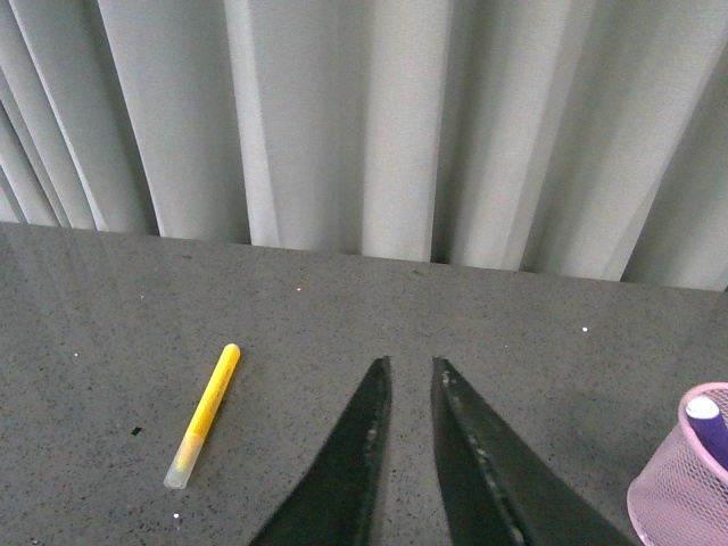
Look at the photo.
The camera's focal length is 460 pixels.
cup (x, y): <687, 481>
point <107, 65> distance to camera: 50cm
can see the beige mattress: No
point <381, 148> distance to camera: 50cm
